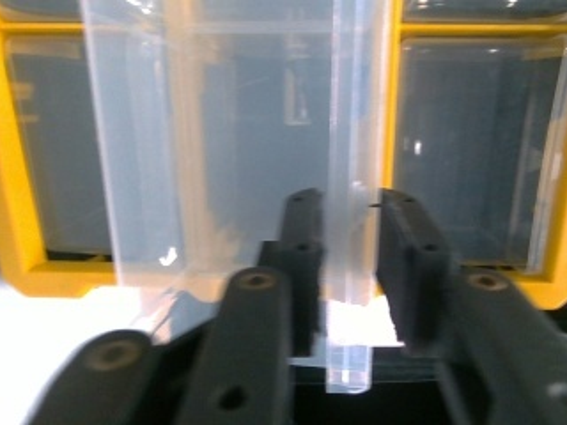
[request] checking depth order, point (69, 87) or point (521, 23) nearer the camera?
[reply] Point (521, 23)
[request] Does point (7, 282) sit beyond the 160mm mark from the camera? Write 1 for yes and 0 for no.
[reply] 1
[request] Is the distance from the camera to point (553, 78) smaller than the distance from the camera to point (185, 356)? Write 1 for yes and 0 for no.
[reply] 0
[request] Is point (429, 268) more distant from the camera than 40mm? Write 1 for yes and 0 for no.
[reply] 1
